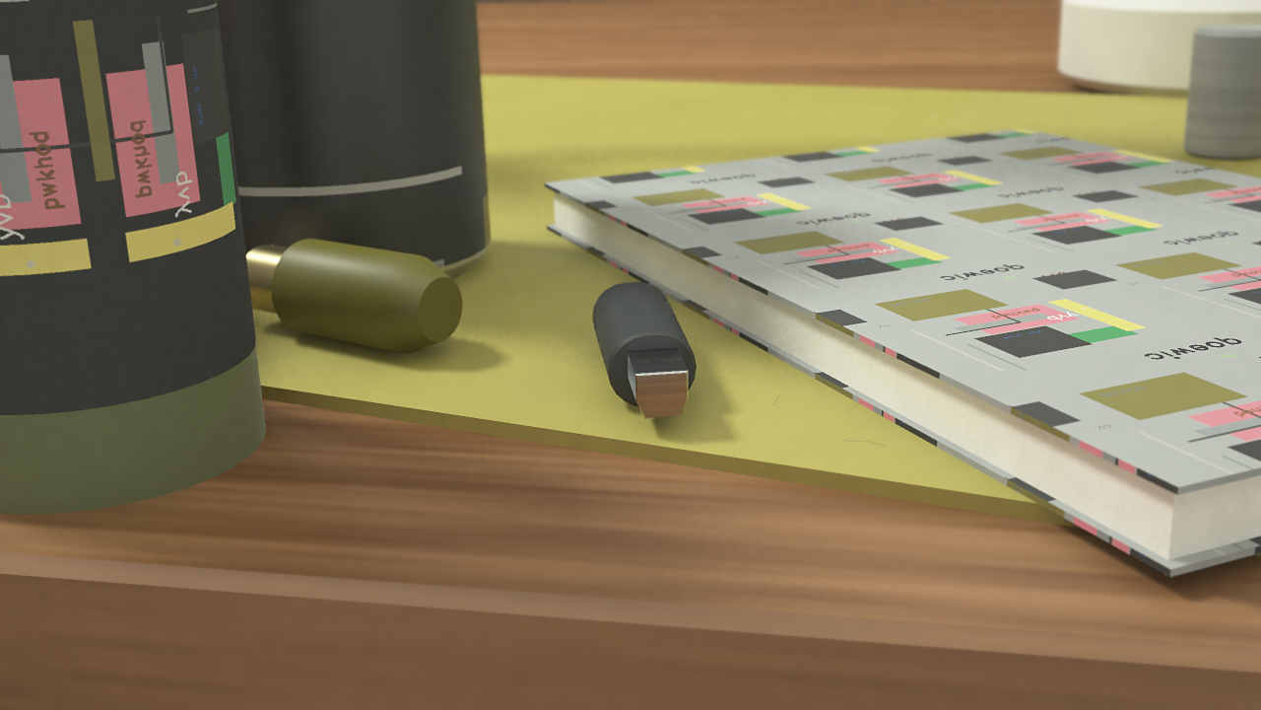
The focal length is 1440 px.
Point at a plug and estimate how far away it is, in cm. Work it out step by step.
Pixel: (356, 294)
Opposite edges: (345, 340), (360, 247)
Size in pixels = sqrt((360 - 345)^2 + (340 - 247)^2) = 94 px
Actual size: about 1.7 cm
Distance = focal length * actual size / size in pixels = 1440 * 1.7 / 94 = 26.0 cm
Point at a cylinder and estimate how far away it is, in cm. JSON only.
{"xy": [1225, 94], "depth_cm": 40.3}
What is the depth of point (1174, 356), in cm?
21.1
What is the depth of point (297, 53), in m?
0.28
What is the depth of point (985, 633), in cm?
16.5
